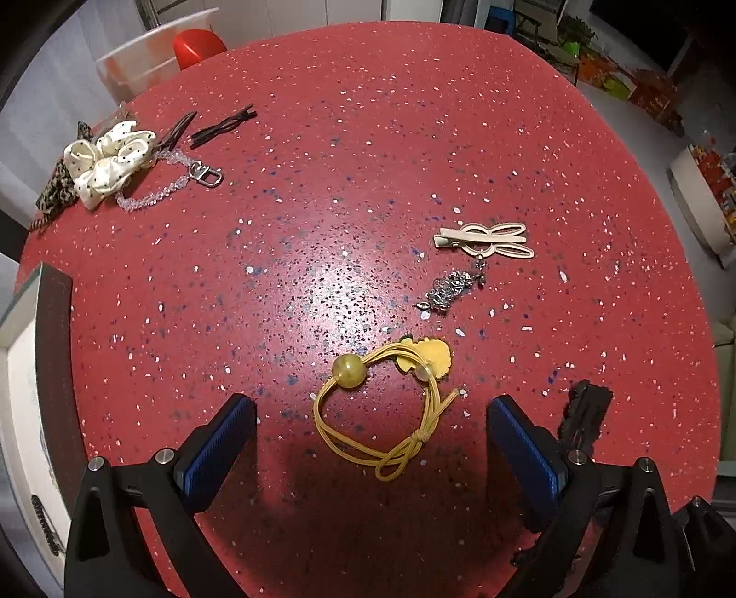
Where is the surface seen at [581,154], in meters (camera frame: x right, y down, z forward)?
(0.176, -0.133, 0.159)

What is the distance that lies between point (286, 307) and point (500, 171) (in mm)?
147

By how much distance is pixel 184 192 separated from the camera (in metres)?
0.140

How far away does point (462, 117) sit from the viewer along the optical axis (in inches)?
6.28

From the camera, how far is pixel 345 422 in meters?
0.111

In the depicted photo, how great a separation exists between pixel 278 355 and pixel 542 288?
0.434ft

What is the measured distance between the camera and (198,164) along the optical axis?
14.3cm

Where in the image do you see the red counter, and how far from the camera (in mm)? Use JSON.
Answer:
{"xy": [321, 206], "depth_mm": 136}

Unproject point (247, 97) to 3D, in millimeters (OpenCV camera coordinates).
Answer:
(-101, -178, 167)

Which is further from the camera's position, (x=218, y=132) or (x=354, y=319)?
(x=218, y=132)

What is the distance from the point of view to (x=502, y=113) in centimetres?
16.4

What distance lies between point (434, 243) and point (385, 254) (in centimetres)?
2.5

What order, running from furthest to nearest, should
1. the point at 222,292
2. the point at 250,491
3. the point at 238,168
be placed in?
the point at 238,168 → the point at 222,292 → the point at 250,491

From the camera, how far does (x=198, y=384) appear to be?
113mm

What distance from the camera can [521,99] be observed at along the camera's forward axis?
0.571ft

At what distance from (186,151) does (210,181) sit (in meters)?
0.054

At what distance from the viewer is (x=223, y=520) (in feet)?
0.314

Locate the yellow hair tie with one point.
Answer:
(384, 404)

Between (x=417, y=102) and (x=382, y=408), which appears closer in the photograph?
(x=382, y=408)
